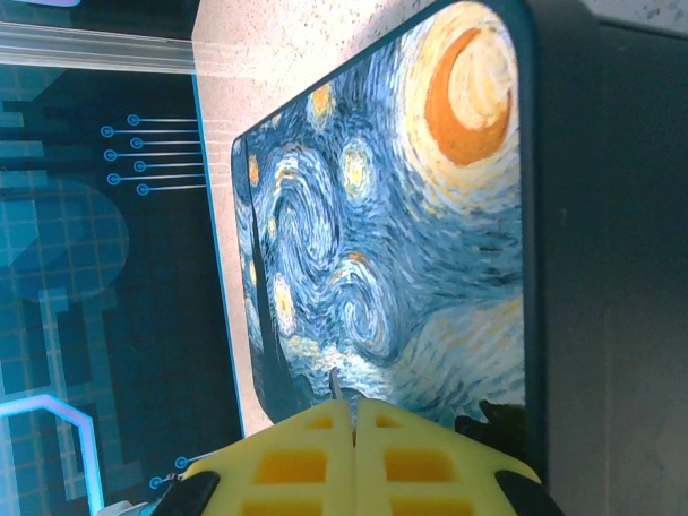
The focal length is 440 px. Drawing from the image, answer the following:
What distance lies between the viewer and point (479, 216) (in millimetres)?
69

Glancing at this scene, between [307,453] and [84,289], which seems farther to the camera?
[84,289]

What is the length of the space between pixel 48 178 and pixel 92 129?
9.6cm

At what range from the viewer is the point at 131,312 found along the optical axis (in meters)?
0.673

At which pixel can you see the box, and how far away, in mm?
(415, 209), 82 mm

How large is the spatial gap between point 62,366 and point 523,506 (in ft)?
2.375

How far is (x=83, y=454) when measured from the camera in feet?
2.075

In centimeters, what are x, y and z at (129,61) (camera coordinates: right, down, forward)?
(-33.1, -30.4, 68.3)

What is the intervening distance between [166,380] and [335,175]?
2.202ft

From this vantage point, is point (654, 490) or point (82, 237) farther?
point (82, 237)

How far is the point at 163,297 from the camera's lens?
2.277 ft

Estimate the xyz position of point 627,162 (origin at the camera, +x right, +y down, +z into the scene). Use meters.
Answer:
(0.042, -0.014, 0.065)

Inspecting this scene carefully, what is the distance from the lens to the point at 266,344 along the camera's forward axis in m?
0.178

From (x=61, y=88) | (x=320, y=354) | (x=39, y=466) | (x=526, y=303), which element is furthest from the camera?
(x=61, y=88)

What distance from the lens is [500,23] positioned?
0.061 meters

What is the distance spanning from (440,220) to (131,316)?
0.692 meters

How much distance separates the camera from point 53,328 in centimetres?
62.8

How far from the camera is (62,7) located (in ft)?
1.923
